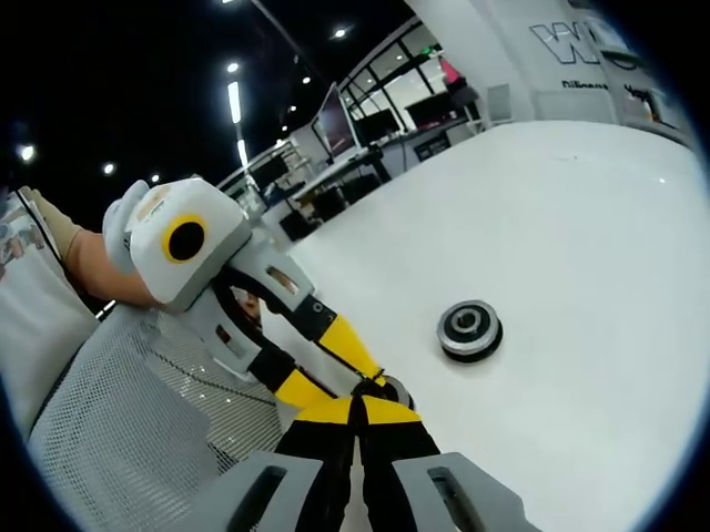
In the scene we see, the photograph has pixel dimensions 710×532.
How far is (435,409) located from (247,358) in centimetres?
11.6

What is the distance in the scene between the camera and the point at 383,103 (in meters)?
3.283

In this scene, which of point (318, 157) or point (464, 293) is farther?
point (318, 157)

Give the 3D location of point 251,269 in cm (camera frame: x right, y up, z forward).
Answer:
(-7.0, 0.7, 14.3)

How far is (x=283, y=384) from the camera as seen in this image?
0.384 feet

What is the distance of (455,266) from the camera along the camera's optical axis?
0.215m

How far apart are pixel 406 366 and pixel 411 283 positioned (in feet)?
0.312

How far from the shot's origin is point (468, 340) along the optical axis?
0.420 ft

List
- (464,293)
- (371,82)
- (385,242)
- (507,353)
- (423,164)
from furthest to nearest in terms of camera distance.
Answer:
(371,82), (423,164), (385,242), (464,293), (507,353)

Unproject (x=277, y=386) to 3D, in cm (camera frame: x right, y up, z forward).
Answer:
(-4.5, -5.9, 11.6)

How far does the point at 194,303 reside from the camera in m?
0.130

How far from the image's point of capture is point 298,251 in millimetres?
517

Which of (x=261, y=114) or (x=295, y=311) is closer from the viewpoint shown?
(x=295, y=311)

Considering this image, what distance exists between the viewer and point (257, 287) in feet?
0.478

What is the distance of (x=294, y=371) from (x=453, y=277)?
0.159m

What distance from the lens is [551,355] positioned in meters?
0.102

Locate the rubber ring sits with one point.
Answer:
[393,389]

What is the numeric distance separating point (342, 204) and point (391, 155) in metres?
1.415
